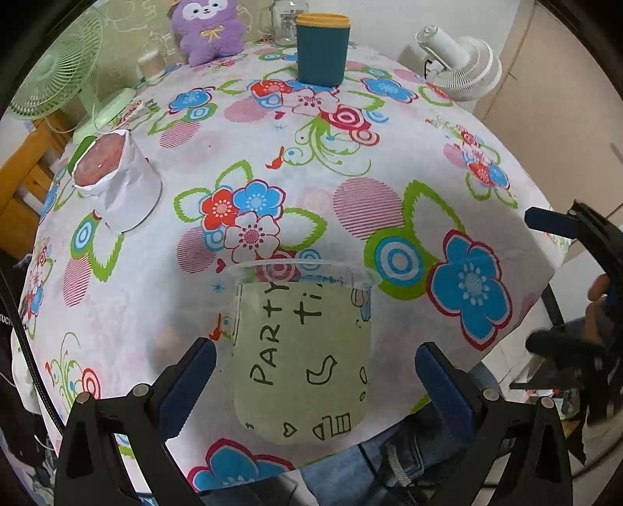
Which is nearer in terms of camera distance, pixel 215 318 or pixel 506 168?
pixel 215 318

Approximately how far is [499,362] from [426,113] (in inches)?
41.36

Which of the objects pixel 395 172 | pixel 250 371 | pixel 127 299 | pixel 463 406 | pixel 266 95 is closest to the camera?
pixel 463 406

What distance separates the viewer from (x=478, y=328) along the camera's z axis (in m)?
0.144

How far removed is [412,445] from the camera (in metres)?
0.216

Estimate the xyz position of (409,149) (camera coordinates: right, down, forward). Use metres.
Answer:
(0.096, -0.123, 0.205)

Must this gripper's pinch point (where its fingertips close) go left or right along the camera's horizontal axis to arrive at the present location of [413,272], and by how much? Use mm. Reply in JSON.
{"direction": "right", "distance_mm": 71}

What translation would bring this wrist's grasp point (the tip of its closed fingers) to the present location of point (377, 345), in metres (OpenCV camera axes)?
(0.040, 0.011, 0.011)

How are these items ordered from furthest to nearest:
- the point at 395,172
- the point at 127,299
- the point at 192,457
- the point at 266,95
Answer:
the point at 266,95 → the point at 395,172 → the point at 127,299 → the point at 192,457

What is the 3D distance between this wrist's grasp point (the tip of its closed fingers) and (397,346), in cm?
5.6

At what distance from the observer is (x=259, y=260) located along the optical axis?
0.524 ft

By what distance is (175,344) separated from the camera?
0.138 m

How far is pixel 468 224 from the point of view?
17.6cm

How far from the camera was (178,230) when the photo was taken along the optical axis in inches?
6.61

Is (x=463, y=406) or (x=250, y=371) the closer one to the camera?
(x=463, y=406)

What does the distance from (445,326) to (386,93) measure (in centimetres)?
30.0

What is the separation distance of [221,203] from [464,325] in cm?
20.7

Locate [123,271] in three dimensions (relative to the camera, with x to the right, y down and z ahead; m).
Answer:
(-0.160, -0.001, 0.155)

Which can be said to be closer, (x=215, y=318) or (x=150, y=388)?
(x=150, y=388)

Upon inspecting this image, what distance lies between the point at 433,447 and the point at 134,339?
32.6 cm

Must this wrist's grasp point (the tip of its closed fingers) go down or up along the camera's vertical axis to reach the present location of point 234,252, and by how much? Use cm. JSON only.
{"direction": "up", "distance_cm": 4.8}

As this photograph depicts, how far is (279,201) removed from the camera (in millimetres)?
177

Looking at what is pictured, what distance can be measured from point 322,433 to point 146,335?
0.141 m

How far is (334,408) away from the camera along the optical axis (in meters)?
0.079

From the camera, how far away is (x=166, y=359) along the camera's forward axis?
0.438 ft

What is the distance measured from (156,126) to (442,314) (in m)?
0.383

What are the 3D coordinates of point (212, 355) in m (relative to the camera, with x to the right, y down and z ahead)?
(-0.050, 0.041, 0.105)
